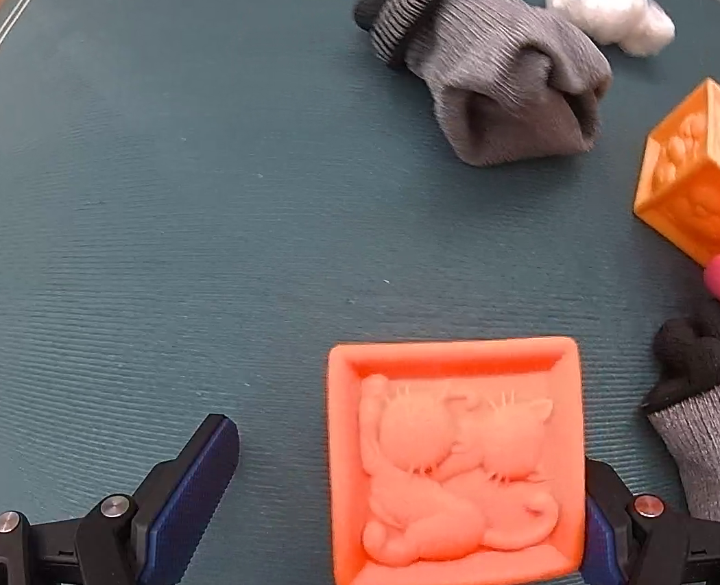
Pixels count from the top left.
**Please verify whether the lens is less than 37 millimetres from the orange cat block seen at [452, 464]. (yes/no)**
No

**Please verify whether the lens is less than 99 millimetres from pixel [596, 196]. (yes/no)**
No

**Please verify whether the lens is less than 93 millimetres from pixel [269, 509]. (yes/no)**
No

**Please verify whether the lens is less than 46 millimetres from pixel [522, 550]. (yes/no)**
No

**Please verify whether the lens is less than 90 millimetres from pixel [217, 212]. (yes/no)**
No

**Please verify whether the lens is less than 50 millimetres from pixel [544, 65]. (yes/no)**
No

